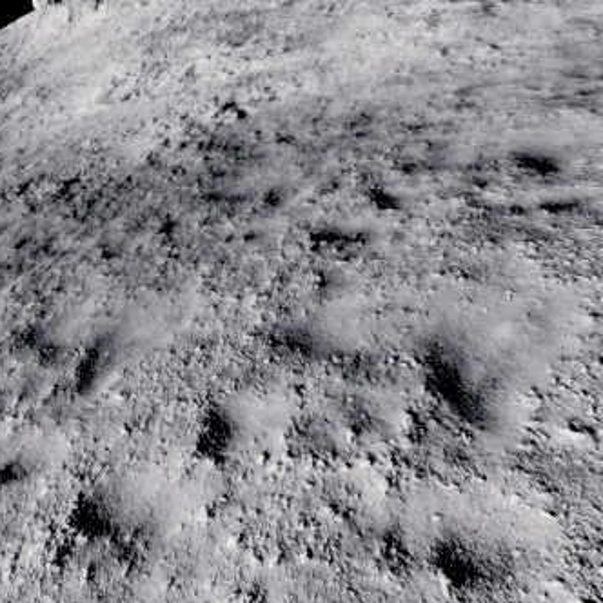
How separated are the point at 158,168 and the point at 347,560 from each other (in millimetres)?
12426

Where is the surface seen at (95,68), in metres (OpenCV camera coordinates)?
(-13.68, -15.73, 38.53)

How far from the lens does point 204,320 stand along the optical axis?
21.5 feet

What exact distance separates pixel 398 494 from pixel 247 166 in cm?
915

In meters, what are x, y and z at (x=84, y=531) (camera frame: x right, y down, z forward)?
(-1.55, 1.63, 4.51)

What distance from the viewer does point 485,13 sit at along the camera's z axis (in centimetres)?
1687

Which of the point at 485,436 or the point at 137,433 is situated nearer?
the point at 485,436

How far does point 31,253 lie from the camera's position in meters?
11.3

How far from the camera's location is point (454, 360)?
4498mm

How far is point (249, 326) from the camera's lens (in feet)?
20.0

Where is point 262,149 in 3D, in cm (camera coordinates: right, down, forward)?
(-83, -337, 1256)

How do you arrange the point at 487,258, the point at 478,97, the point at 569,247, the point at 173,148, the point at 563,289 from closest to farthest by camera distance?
the point at 563,289 < the point at 569,247 < the point at 487,258 < the point at 478,97 < the point at 173,148

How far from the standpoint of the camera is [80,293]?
28.2 feet

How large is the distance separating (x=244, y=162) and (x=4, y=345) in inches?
238

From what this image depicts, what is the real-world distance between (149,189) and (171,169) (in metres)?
1.26

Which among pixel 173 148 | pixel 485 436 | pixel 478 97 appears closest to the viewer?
pixel 485 436

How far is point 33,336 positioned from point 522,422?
6389 mm

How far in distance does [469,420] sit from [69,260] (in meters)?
8.09

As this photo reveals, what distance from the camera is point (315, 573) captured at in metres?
3.49

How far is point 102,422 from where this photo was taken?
5.61 meters

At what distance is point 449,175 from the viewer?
7.74 meters
